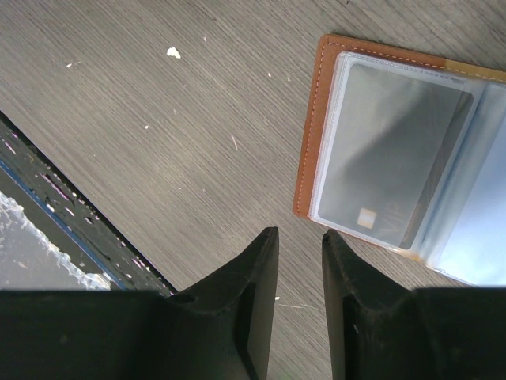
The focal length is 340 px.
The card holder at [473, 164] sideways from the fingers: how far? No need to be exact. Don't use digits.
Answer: right by eight centimetres
